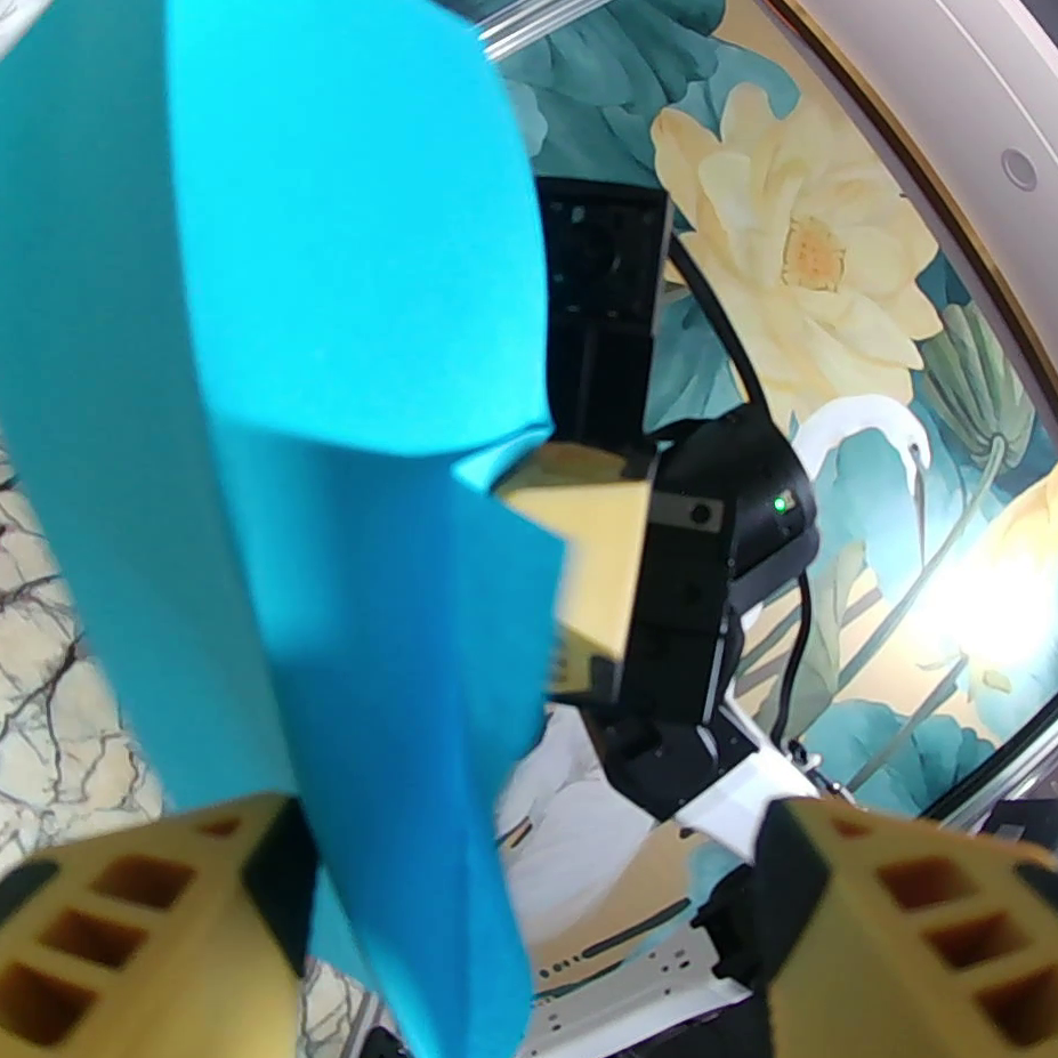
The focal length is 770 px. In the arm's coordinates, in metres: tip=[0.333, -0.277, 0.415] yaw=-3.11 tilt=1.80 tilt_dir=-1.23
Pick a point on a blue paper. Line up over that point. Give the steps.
Blue paper: pixel (239, 196)
Going straight down, the gripper lands at: (450, 838)
Offset right in the image ≈ -0.080 m
Offset up in the image ≈ 0.000 m
Image right, in the arm's axes = (cos(yaw), sin(yaw)) = (cos(-3.11), sin(-3.11)) = (-1.000, -0.032)
Image up, in the arm's axes = (-sin(yaw), cos(yaw)) = (0.032, -1.000)
Move = offset right × image right + offset up × image up = -0.080 × (-1.000, -0.032) + 0.000 × (0.032, -1.000) = (0.080, 0.003) m
Goal = tip + move = (0.333, -0.277) + (0.080, 0.003) = (0.413, -0.274) m
Distance to move = √(0.080² + 0.003²) = 0.080 m
Lined up already (within 0.02 m)? 0.080 ≥ 0.02, so no
